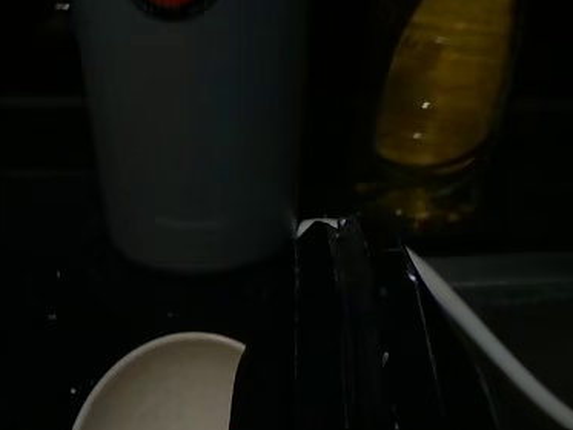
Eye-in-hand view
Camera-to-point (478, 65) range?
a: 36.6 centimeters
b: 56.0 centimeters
a
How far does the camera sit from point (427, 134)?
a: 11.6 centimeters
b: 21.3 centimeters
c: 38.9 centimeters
c
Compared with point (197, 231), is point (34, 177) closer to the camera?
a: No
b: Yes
a
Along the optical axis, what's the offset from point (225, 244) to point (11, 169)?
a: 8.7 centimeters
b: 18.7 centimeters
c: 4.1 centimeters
a
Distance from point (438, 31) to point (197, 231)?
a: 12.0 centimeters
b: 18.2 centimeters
b
